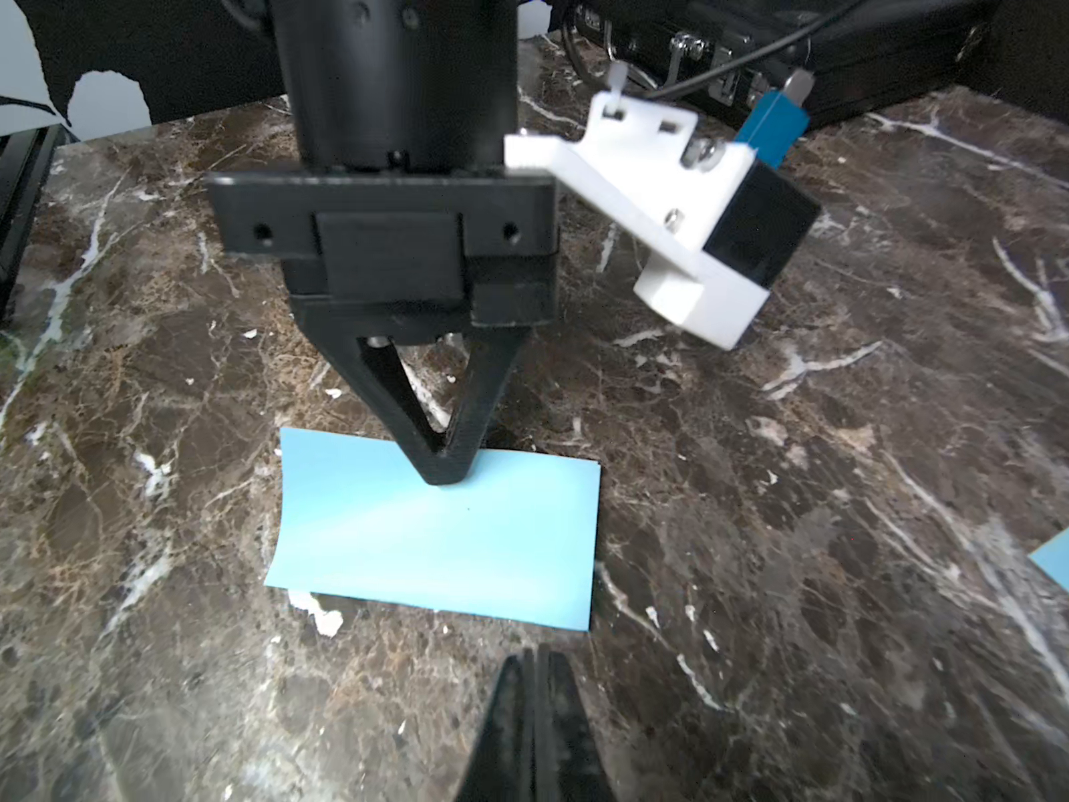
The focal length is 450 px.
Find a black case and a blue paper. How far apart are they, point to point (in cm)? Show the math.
Black case: at (888, 54), depth ≈ 32.0 cm
Blue paper: at (483, 547), depth ≈ 16.4 cm
Difference across the image ≈ 39.4 cm
Depth difference = 32.0 - 16.4 = 15.6 cm
Total distance = √(difference across the image² + depth difference²) = √(39.4² + 15.6²) = 42.4 cm
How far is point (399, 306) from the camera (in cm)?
11.5
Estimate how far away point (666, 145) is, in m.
0.120
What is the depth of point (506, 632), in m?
0.154
